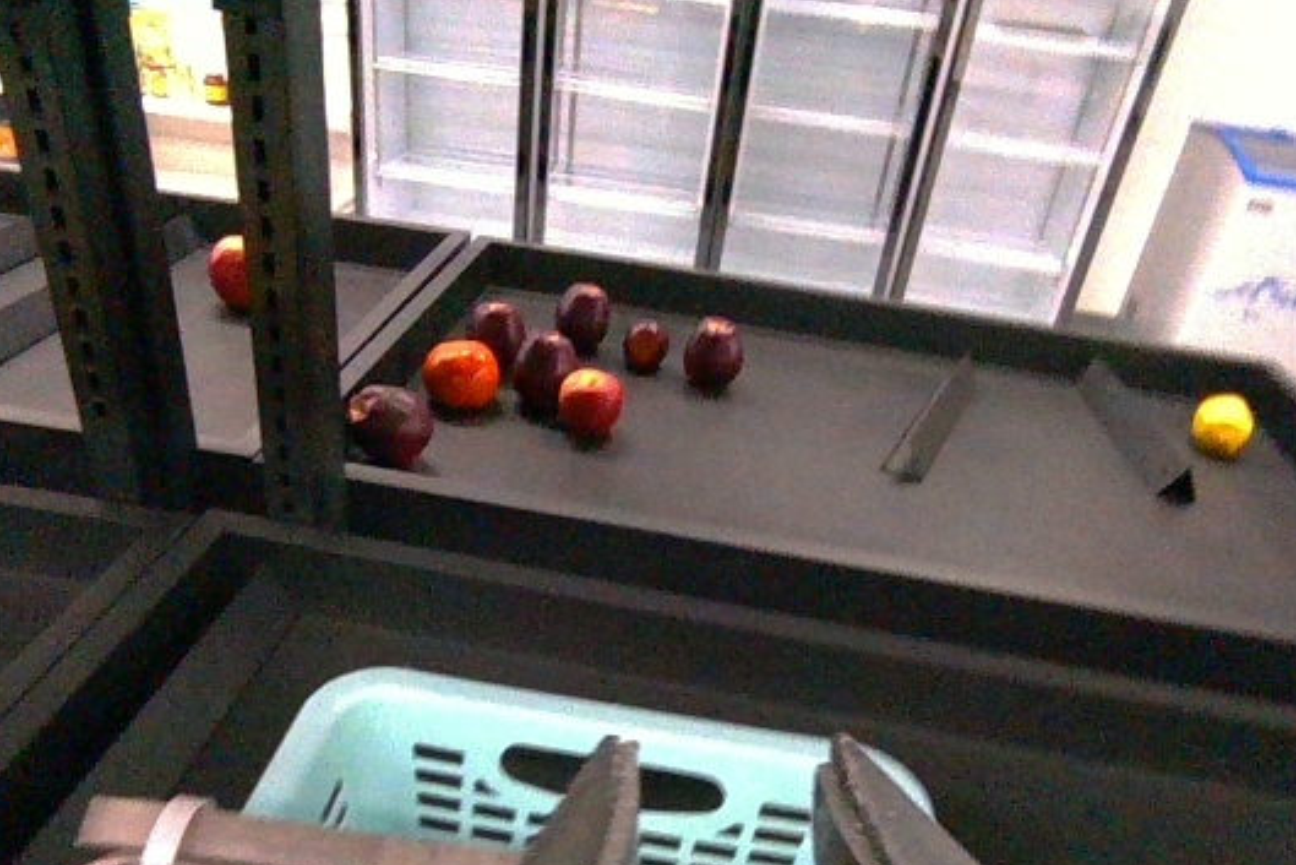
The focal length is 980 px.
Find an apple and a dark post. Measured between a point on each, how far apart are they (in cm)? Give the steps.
Apple: pixel (591, 393), depth ≈ 109.0 cm
Dark post: pixel (270, 1), depth ≈ 56.4 cm
Difference across the image ≈ 21.6 cm
Depth difference = 109.0 − 56.4 = 52.6 cm
Total distance = √(difference across the image² + depth difference²) = √(21.6² + 52.6²) = 56.9 cm
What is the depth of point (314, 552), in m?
0.762
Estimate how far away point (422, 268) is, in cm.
134.4
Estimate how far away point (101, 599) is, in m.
0.702
